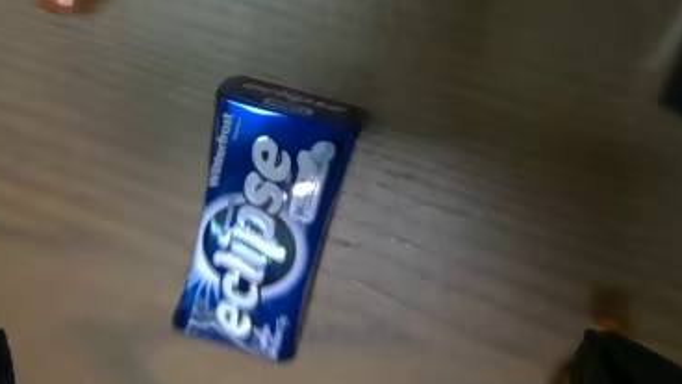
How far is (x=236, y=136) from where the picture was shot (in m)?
0.16

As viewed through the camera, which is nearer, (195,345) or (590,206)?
(590,206)

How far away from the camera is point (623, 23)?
0.16 m

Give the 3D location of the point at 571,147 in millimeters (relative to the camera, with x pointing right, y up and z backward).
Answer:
(63, 13, -171)

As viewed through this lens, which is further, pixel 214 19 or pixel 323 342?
pixel 323 342

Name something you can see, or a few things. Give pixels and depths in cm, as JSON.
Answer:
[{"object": "blue pack", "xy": [267, 245], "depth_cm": 17.2}]

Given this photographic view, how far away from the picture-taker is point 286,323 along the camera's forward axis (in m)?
0.18

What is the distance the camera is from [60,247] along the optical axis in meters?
0.20

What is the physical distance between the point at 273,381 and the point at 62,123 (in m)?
0.11

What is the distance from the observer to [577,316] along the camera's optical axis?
0.19 meters

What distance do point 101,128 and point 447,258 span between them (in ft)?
0.37

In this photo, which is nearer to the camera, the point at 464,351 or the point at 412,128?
the point at 412,128

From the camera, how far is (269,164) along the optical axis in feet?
0.53

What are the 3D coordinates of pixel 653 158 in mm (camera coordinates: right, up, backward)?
(85, 9, -170)

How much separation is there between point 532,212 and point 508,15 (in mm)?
56

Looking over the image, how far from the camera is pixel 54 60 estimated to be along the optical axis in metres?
0.17

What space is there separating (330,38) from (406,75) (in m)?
0.02

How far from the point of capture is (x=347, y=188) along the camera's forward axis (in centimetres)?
18.1
